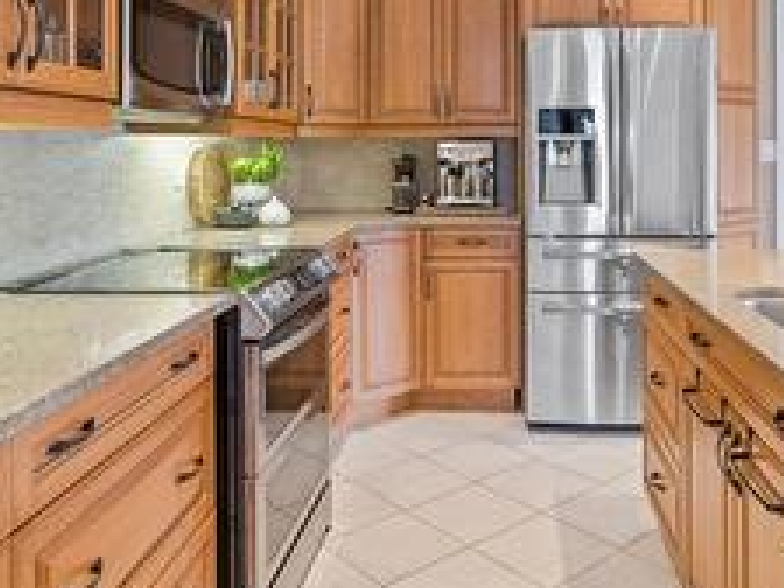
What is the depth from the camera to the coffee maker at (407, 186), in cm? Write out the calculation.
Edge pixels: (405, 152), (405, 213)
True span across the line of sight ≈ 32.6 cm
Span in the image = 213 - 152 = 61 px
Focal length ≈ 830 px
Distance from the camera = focal length × true span / span in the image = 830 × 32.6 / 61 = 443.6 cm
